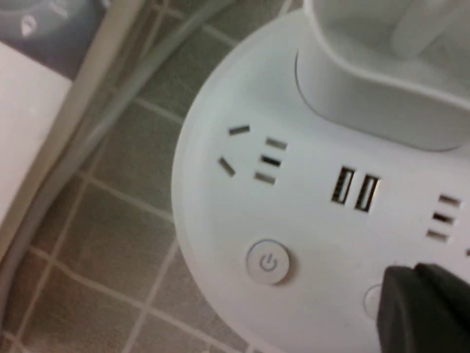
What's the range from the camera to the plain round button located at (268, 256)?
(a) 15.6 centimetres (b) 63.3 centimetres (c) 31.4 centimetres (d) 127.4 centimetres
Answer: (a) 15.6 centimetres
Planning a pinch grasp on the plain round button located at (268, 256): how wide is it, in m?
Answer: 0.015 metres
